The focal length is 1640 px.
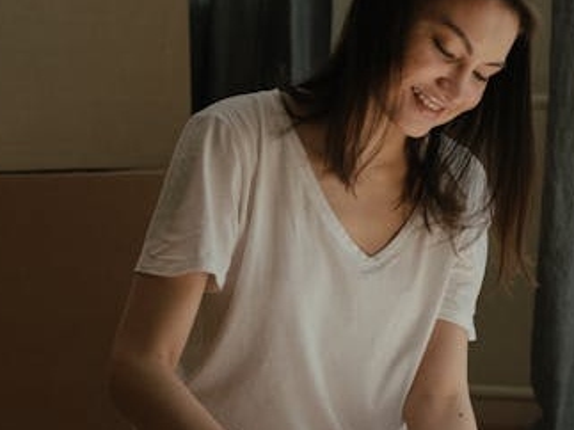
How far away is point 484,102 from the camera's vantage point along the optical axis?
1.54 metres

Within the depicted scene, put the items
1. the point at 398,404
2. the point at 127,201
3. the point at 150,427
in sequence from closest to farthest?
the point at 150,427
the point at 398,404
the point at 127,201

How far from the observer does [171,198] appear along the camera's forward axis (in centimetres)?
145

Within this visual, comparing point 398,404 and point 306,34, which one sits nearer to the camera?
point 398,404

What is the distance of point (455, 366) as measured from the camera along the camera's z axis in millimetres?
1590

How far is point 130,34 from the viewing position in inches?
86.9

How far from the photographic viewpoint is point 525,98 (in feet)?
5.02

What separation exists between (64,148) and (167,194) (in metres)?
0.78

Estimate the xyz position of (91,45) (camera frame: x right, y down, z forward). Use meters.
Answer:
(-0.26, -0.23, 2.20)

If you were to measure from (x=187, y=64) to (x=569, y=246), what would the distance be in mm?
592

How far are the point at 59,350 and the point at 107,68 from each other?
38 cm

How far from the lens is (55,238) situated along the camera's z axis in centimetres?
218

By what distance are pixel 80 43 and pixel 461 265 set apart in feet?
2.64

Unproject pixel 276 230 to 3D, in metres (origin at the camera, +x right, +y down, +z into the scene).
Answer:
(-0.01, 0.01, 1.51)

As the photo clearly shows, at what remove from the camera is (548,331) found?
2.35 m

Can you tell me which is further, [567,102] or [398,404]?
[567,102]

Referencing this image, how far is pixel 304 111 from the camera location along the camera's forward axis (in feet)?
5.03

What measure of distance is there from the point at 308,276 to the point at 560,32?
36.0 inches

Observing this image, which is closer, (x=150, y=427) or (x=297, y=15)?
(x=150, y=427)

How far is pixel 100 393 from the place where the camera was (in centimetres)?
220

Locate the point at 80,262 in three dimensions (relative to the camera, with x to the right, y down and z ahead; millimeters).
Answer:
(-274, 63, 2183)

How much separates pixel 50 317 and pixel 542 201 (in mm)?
713

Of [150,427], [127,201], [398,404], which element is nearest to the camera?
[150,427]
